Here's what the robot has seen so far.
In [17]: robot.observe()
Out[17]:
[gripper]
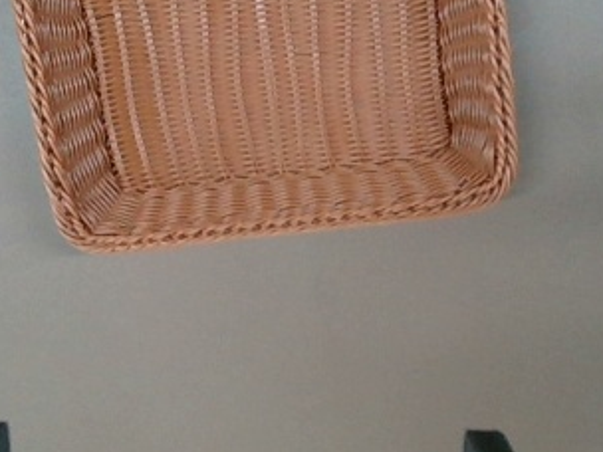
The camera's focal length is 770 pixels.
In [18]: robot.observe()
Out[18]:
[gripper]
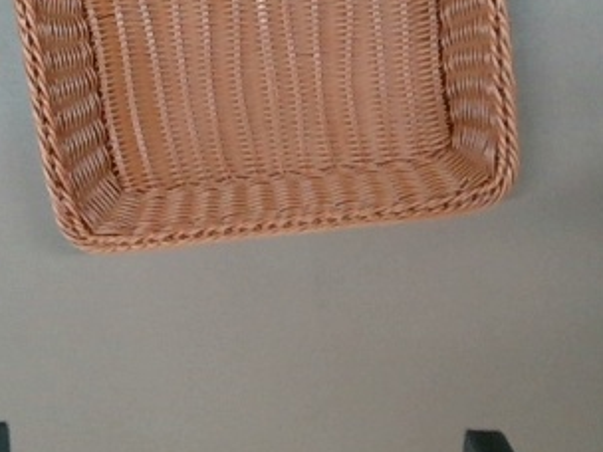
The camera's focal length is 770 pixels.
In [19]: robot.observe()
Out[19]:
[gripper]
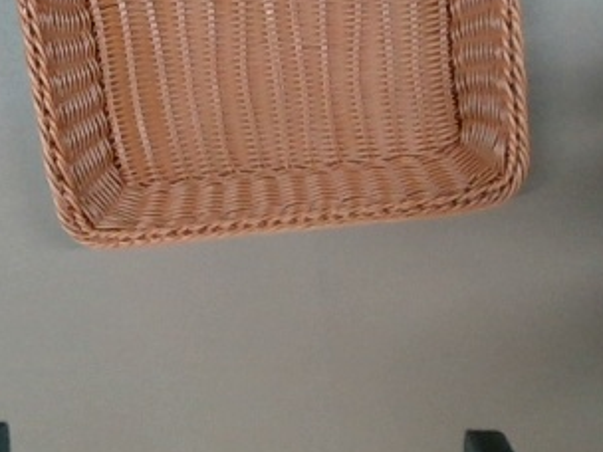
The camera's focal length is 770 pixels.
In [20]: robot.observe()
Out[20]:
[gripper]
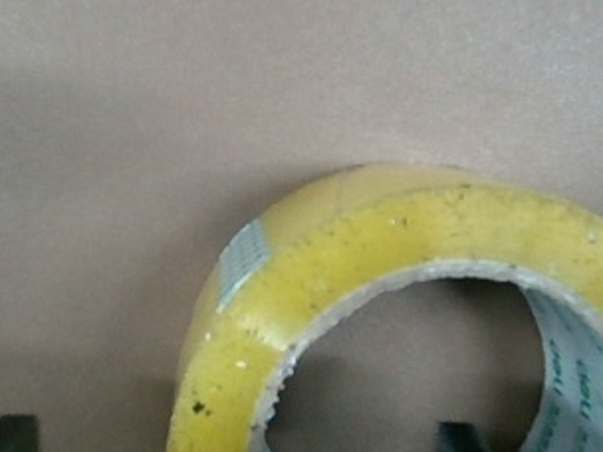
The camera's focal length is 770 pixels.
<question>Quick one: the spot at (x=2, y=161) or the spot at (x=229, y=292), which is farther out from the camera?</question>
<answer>the spot at (x=2, y=161)</answer>
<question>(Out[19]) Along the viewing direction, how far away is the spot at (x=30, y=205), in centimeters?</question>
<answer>61.9 cm, roughly.</answer>
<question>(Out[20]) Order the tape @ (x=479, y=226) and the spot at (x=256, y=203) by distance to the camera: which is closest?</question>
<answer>Looks like the tape @ (x=479, y=226).</answer>
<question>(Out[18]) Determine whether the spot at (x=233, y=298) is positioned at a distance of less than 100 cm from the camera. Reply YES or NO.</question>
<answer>YES.</answer>
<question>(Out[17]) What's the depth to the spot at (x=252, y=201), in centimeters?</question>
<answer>About 60.2 cm.</answer>
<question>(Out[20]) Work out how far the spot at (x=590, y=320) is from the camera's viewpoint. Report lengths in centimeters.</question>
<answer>14.7 cm.</answer>
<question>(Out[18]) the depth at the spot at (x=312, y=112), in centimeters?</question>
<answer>The spot at (x=312, y=112) sits about 60.9 cm away.</answer>
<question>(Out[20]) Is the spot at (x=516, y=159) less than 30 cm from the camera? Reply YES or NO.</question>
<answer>YES.</answer>
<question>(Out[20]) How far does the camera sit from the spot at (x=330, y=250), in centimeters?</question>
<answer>Estimated at 14.0 cm.</answer>
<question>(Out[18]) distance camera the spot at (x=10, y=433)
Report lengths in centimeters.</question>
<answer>Somewhere near 67.3 cm.</answer>
